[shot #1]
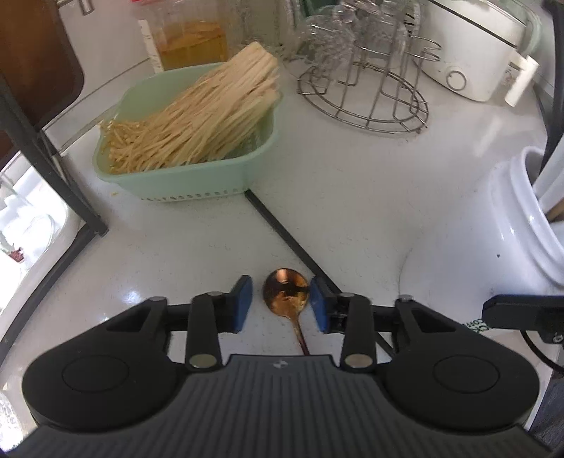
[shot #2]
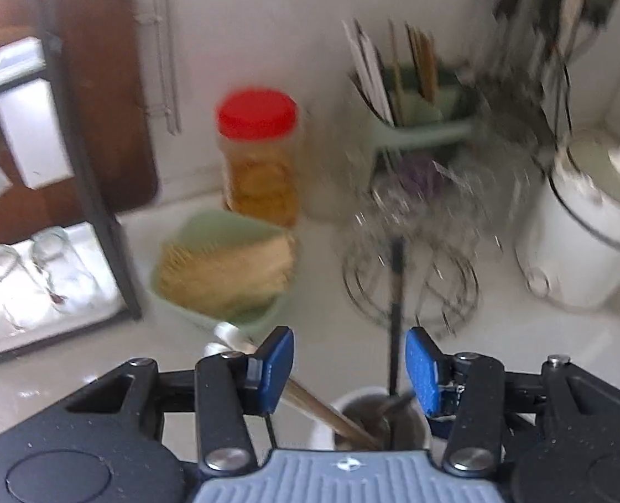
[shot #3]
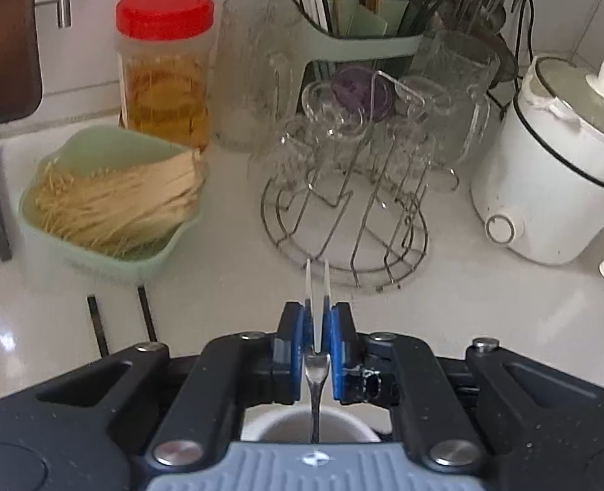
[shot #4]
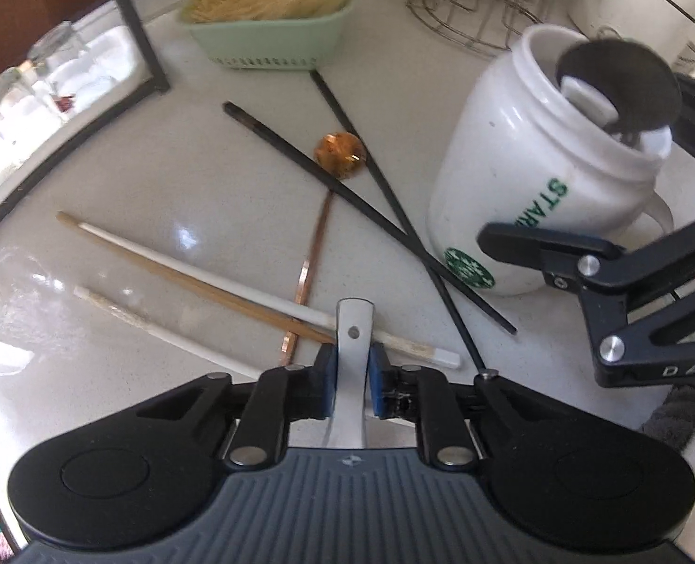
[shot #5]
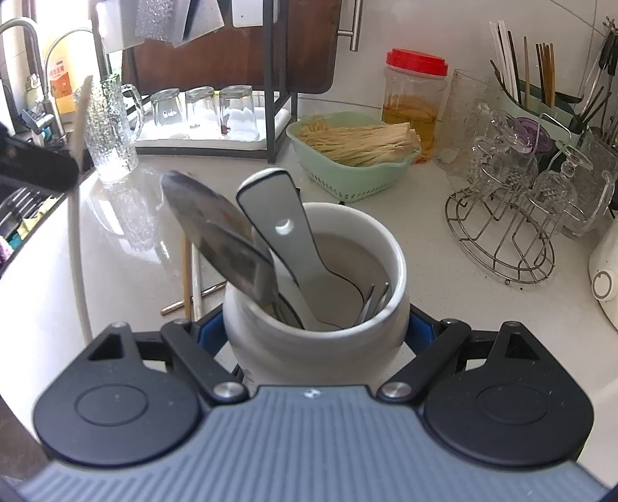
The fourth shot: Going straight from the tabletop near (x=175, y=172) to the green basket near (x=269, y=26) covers 4.7 inches.
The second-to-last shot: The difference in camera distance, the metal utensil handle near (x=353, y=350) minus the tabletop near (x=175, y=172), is -2.6 inches.
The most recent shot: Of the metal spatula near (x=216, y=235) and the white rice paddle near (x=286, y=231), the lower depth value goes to the metal spatula.
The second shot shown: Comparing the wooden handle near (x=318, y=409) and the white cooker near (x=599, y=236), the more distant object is the white cooker.
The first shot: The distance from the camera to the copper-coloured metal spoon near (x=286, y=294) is 6.5 inches.
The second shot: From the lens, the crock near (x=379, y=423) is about 9.6 inches away.
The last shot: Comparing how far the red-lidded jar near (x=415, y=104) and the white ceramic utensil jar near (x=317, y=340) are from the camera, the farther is the red-lidded jar.
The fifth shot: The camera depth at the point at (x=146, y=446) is 1.3 inches.
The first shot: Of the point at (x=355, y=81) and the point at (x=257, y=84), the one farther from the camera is the point at (x=355, y=81).
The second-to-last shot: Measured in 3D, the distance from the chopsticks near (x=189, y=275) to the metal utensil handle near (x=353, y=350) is 4.3 inches.
